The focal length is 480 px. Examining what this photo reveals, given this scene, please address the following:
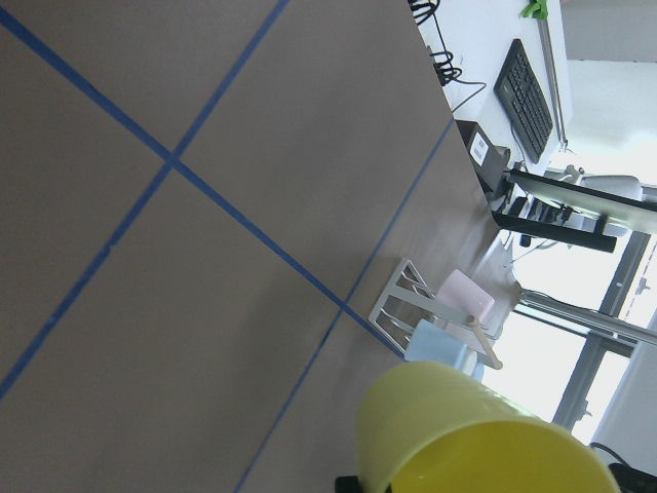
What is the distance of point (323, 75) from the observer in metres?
0.596

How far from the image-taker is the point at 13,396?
0.419 m

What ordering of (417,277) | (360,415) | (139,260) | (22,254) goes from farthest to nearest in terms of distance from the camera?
(417,277)
(139,260)
(22,254)
(360,415)

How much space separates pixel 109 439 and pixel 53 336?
14.4 centimetres

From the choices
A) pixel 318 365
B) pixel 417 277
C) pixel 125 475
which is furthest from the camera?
pixel 417 277

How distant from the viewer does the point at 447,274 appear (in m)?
1.029

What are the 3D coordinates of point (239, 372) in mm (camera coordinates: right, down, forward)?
(-117, 162, 627)

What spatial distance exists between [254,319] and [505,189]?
917mm

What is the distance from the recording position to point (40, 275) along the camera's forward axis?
1.341 feet

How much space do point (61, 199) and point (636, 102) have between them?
249.5cm

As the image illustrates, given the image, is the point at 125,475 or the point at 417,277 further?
the point at 417,277

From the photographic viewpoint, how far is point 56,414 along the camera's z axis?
0.454 meters

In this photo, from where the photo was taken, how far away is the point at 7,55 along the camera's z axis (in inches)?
13.80

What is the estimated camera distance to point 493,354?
0.852m

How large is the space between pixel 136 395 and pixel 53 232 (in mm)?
206

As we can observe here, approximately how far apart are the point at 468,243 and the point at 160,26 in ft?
2.665

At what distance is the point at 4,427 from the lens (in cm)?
42.0

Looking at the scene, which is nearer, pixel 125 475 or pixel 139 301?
pixel 139 301

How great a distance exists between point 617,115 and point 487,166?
1643 millimetres

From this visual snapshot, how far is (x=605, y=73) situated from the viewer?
2137 mm

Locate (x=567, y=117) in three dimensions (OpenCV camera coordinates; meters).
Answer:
(0.820, -0.453, 1.641)

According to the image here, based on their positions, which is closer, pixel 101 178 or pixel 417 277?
pixel 101 178

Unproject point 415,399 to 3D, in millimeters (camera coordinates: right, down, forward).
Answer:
(30, 53, 169)
